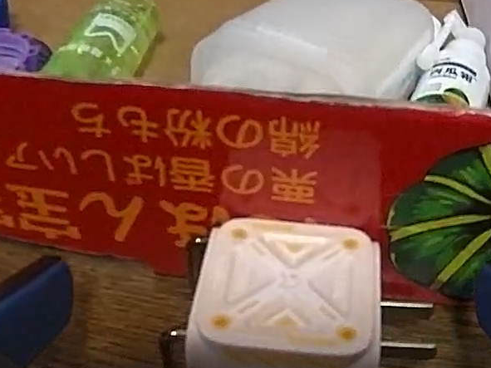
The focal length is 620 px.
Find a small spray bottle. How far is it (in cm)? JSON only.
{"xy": [453, 70], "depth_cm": 23.0}
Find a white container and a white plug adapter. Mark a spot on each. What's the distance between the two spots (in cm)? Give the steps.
White container: at (324, 32), depth ≈ 21.8 cm
White plug adapter: at (282, 319), depth ≈ 13.3 cm
Difference across the image ≈ 7.7 cm
Depth difference = 21.8 - 13.3 = 8.5 cm
Total distance = √(difference across the image² + depth difference²) = √(7.7² + 8.5²) = 11.5 cm
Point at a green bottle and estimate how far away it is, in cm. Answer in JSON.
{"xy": [107, 28], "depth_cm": 24.6}
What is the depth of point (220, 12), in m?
0.34
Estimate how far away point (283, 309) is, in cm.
13.5
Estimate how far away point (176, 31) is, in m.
0.32
